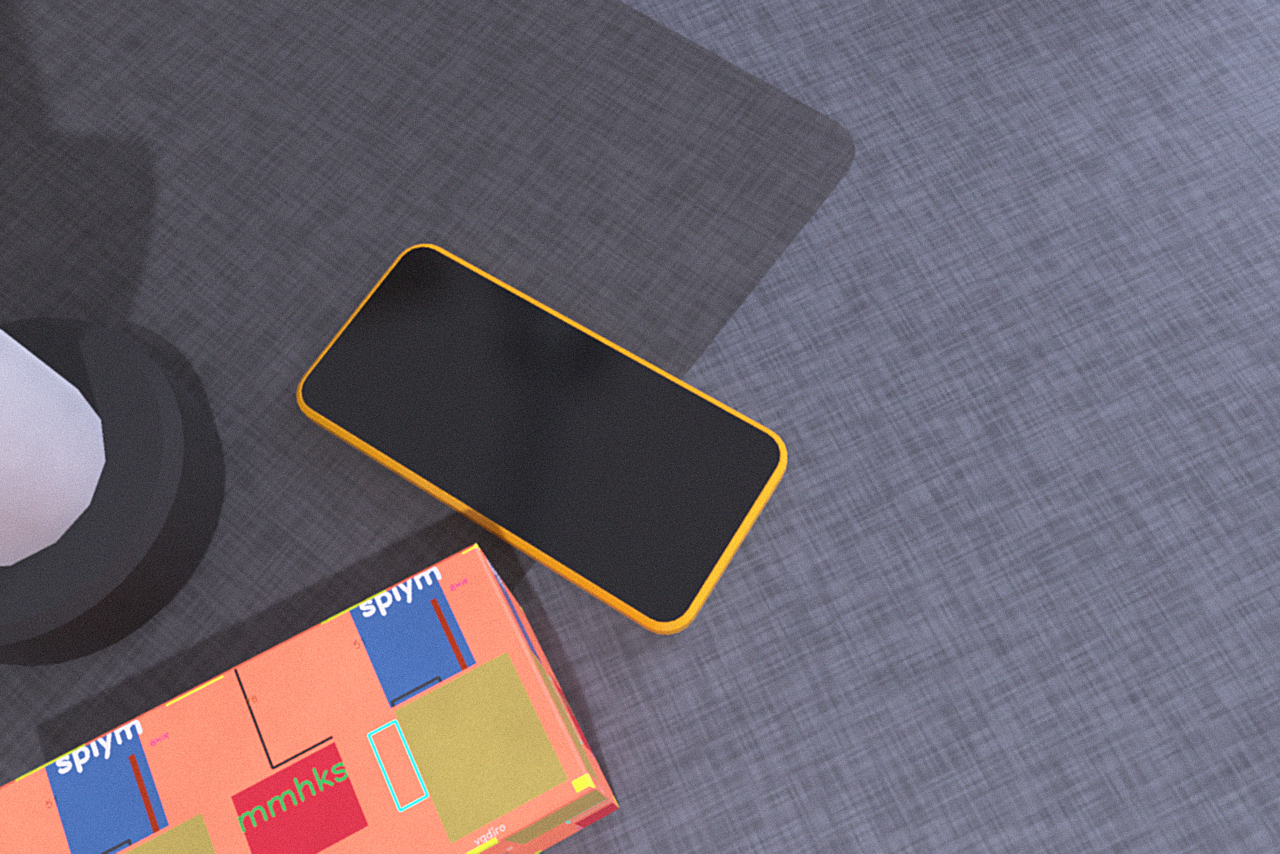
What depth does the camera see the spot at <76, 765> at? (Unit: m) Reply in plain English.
It's roughly 0.253m from the lens.

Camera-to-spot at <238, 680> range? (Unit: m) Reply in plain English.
I'd say 0.257m.

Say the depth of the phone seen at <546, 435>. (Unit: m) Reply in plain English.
Roughly 0.341m.

